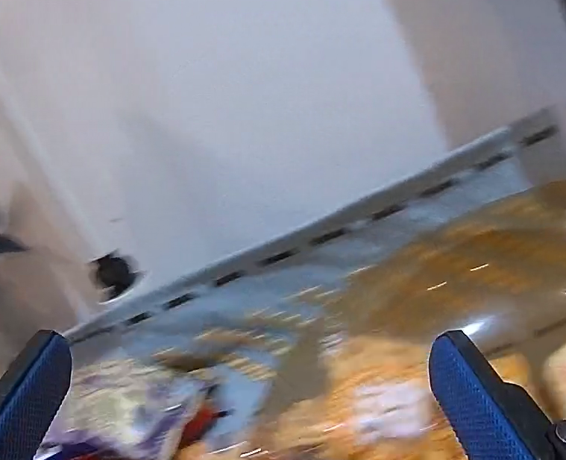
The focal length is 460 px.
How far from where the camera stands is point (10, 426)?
0.227 ft

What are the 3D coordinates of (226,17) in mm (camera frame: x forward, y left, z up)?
(306, 39, 152)

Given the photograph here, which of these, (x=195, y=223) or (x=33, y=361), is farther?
(x=195, y=223)

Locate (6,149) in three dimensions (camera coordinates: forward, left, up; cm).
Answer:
(39.7, 27.4, 7.7)

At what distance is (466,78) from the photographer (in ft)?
0.96

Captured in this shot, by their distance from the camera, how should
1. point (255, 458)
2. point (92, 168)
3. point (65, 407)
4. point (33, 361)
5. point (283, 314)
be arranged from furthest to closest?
point (92, 168), point (283, 314), point (65, 407), point (255, 458), point (33, 361)

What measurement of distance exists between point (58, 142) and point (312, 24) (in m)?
0.25

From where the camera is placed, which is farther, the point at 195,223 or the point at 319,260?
the point at 195,223

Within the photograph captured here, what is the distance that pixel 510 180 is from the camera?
0.27m

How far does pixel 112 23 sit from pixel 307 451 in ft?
1.07

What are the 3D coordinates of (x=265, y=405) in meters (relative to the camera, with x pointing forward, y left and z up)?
(0.207, 0.007, -0.083)

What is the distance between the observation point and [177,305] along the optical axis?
32.1 cm

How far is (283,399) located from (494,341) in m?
0.13

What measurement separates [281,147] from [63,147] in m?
0.20

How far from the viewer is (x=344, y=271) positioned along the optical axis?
1.004ft

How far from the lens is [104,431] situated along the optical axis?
0.24 meters

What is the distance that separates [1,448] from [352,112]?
301 mm

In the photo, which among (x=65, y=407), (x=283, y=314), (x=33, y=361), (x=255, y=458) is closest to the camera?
(x=33, y=361)

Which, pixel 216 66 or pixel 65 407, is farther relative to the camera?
pixel 216 66

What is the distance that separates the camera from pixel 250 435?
19.2cm

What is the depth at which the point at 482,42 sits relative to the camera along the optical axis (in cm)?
28.0

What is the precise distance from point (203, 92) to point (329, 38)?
0.337ft

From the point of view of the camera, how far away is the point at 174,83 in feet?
1.10
